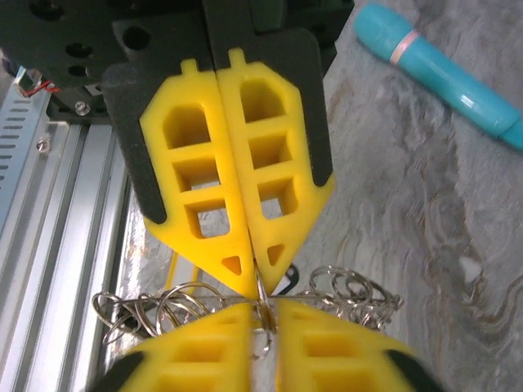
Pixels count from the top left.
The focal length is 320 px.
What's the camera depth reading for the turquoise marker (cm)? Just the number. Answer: 34.5
